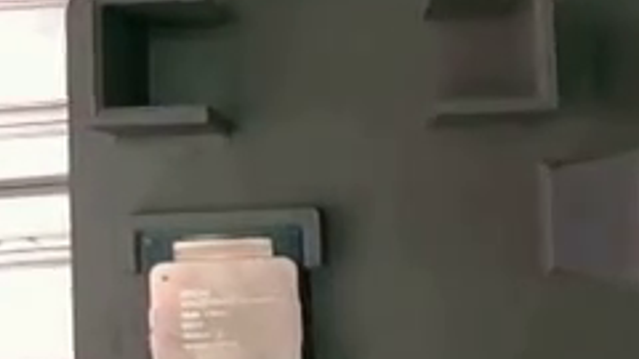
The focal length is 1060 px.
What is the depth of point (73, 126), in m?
0.32
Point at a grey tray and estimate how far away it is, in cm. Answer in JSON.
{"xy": [422, 168], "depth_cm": 32.0}
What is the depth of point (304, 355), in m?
0.30
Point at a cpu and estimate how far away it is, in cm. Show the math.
Location: (227, 323)
Edges: (147, 328), (301, 321)
Size in the image = √((301 − 147)² + (328 − 321)²) = 154 px
Physical size ≈ 4.4 cm
Distance from the camera = focal length × physical size / size in the image = 1060 × 4.4 / 154 = 30.3 cm
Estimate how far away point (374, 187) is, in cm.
31.9
